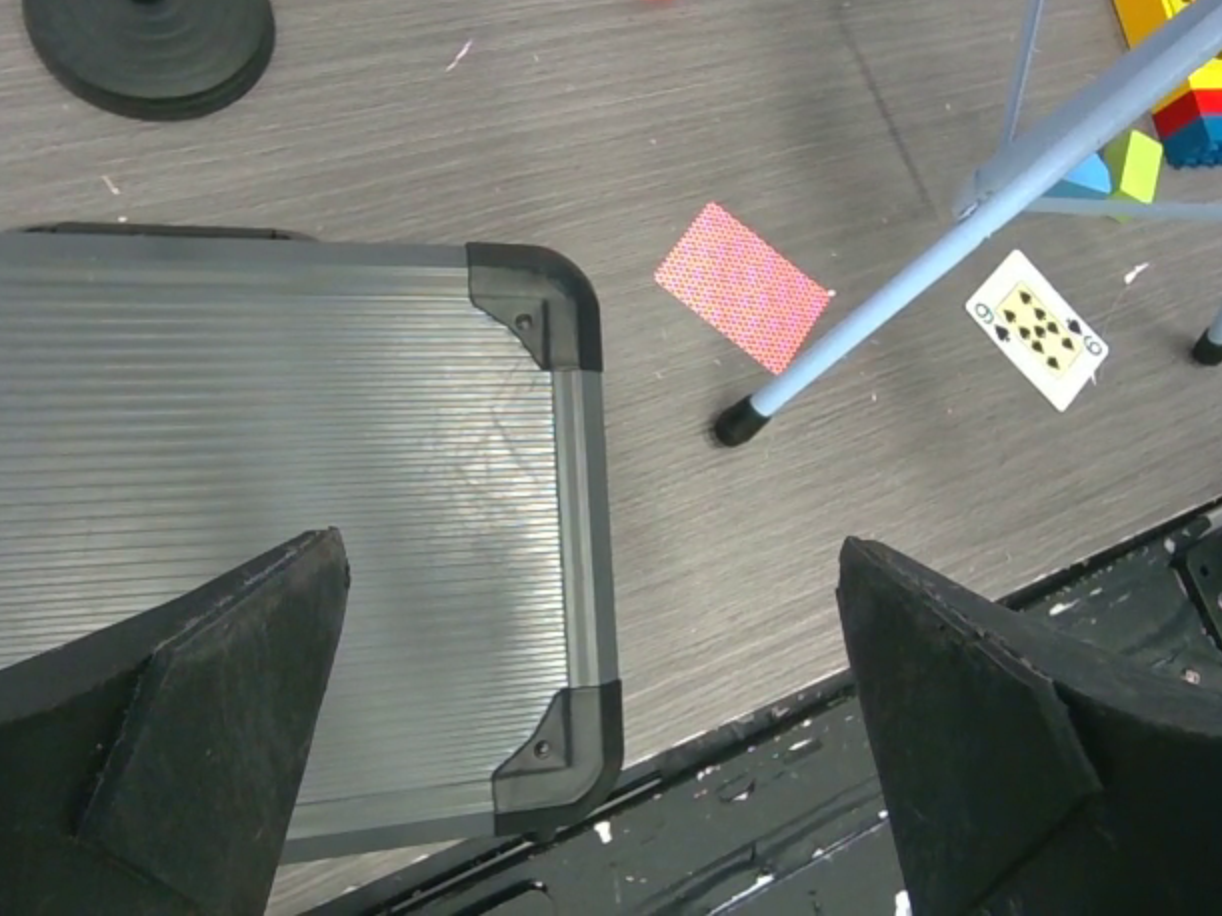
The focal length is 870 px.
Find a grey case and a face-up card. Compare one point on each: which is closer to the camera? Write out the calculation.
Grey case: at (71, 411), depth ≈ 26.8 cm
Face-up card: at (1049, 341), depth ≈ 52.9 cm
Depths: 26.8 < 52.9
Closer to the camera: grey case
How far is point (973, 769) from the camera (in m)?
0.094
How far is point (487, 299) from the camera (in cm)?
30.7
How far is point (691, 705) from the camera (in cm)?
41.7
